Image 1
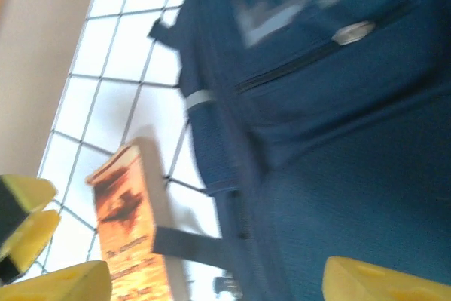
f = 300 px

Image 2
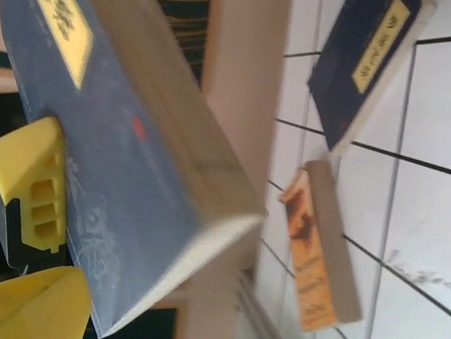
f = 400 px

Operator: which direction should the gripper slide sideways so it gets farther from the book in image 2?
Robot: left
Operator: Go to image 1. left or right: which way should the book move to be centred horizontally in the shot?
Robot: right
